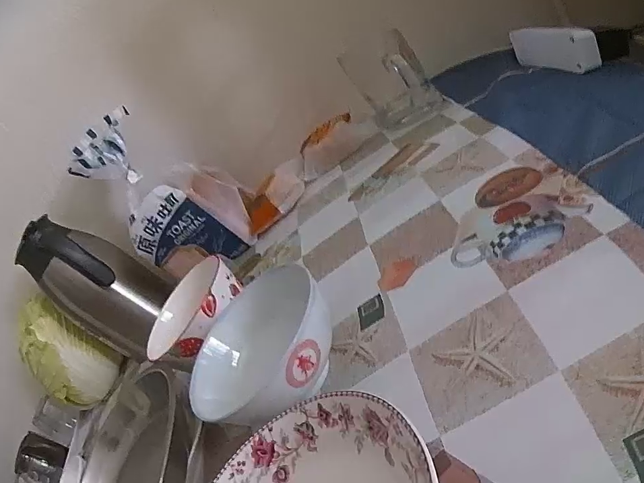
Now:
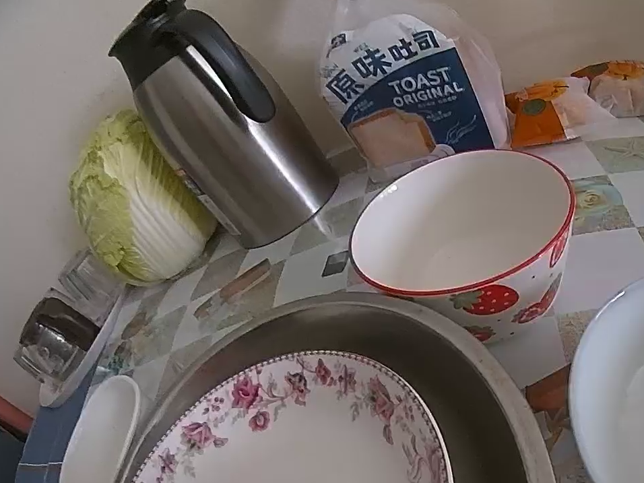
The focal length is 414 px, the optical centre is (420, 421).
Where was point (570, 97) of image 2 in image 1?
[277, 182]
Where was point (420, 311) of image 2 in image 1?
[160, 365]
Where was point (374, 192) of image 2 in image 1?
hidden
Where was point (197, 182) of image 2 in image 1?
[94, 330]
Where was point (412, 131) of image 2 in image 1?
[194, 254]
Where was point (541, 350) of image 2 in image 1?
hidden
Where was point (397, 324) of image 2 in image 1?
[155, 375]
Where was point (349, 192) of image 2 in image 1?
hidden
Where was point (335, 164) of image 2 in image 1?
hidden
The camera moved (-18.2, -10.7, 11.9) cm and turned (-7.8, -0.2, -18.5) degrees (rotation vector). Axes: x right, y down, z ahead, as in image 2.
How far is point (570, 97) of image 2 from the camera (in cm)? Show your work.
Match in image 1: (277, 182)
Lens distortion: too large to triangulate
Depth by eye ≈ 24.0 cm
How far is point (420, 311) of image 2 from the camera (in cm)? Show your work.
Match in image 1: (160, 365)
Lens distortion: too large to triangulate
Depth by eye ≈ 16.0 cm
